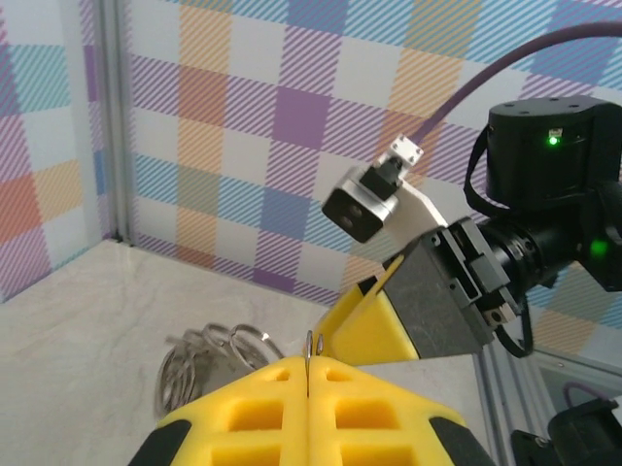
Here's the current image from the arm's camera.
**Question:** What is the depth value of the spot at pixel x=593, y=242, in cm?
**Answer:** 24.3 centimetres

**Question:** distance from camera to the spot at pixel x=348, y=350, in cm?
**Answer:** 18.4 centimetres

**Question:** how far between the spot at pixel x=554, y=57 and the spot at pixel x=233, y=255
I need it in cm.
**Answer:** 61.8 centimetres

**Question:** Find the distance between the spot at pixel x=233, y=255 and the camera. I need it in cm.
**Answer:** 77.6 centimetres

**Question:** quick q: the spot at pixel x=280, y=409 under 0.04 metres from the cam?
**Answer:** no

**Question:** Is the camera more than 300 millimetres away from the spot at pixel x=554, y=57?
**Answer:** yes

